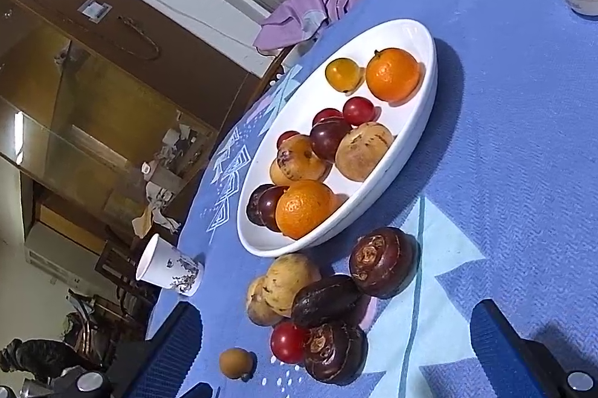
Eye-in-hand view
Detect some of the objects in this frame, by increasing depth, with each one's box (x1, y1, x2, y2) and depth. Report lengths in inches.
1. dark brown water chestnut: [304, 321, 366, 384], 8.0 in
2. dark brown water chestnut: [349, 227, 414, 298], 8.3 in
3. dark brown water chestnut: [291, 274, 362, 329], 8.6 in
4. red cherry tomato: [270, 319, 309, 364], 9.3 in
5. orange tangerine: [275, 180, 336, 239], 10.3 in
6. orange tangerine: [365, 48, 421, 103], 11.0 in
7. white oval plate: [237, 19, 437, 257], 11.4 in
8. red cherry tomato: [342, 96, 376, 126], 12.3 in
9. dark brown water chestnut: [259, 186, 287, 232], 12.4 in
10. dark brown water chestnut: [246, 183, 272, 226], 14.1 in
11. white paper cup: [136, 234, 204, 297], 18.2 in

